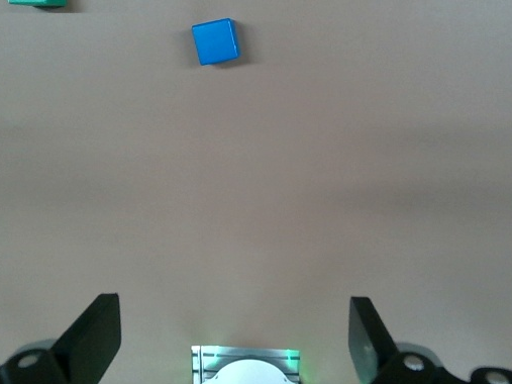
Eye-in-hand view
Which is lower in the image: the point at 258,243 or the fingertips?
the fingertips

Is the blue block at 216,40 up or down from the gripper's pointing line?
up

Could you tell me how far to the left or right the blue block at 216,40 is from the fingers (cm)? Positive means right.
-4.7

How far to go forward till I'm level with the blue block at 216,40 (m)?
0.350

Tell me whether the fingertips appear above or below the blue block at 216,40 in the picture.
below

